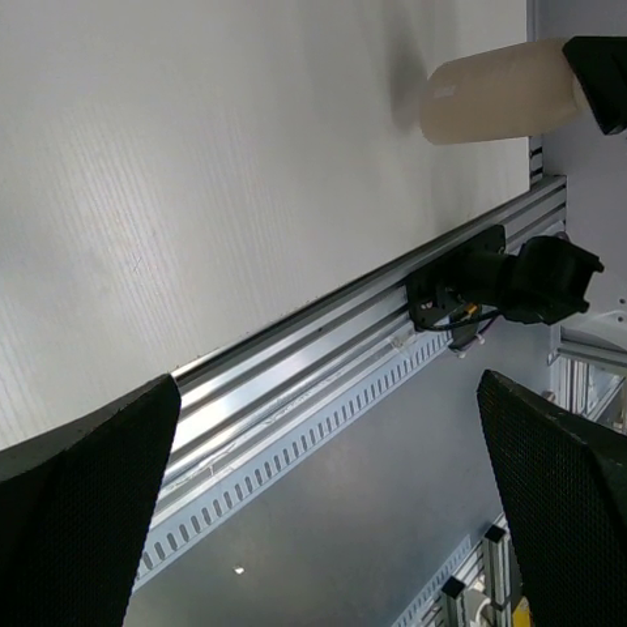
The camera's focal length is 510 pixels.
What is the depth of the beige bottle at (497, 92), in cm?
42.3
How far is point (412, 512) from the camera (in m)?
0.66
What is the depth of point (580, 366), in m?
1.00
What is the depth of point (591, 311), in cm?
51.1
